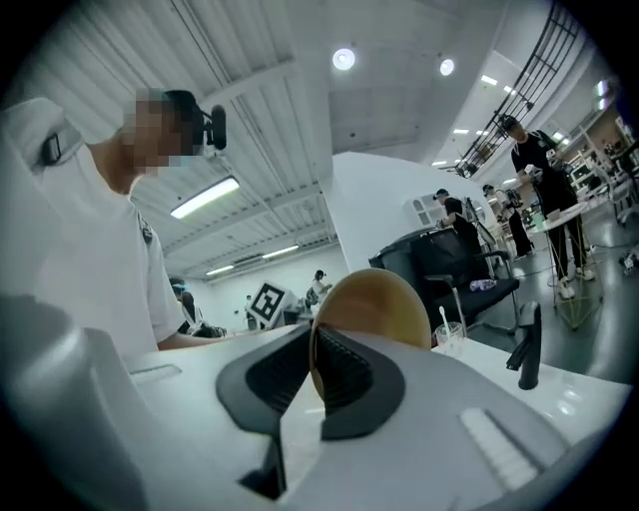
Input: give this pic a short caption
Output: robot gripper at work in a busy lab
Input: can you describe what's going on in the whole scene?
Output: it's a fisheye view from a gripper with black ribbed fingers at a round tan object over a white table. a person in a white t-shirt with a blurred face stands close by on the left, and several other people are working in the background. the room is big and bright, with a white ribbed ceiling and lots of lights.
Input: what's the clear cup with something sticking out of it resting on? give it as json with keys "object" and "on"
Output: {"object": "clear cup", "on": "white table"}
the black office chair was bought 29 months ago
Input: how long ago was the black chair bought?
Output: 29 months ago
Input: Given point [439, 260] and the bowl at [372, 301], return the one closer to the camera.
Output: the bowl at [372, 301]
